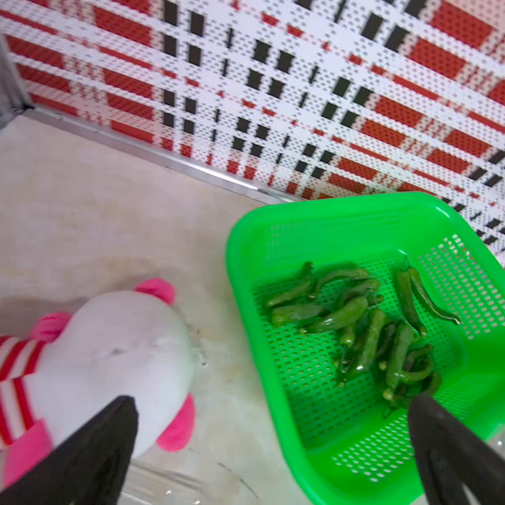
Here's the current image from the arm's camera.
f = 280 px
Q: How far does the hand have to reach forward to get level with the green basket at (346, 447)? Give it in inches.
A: Approx. 4.1in.
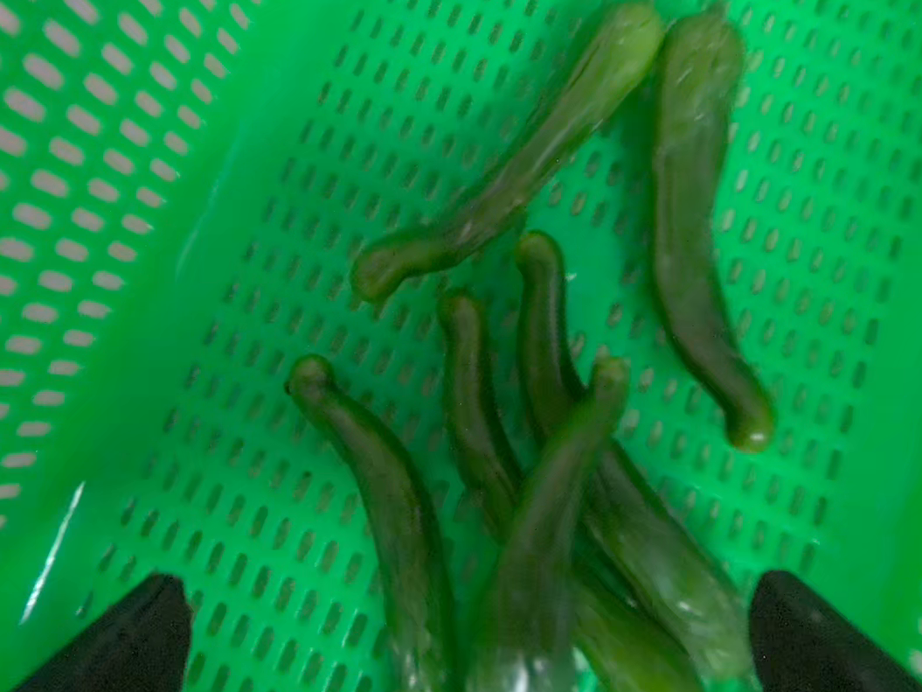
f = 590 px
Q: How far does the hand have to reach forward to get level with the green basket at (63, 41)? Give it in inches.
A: Approx. 2.3in.
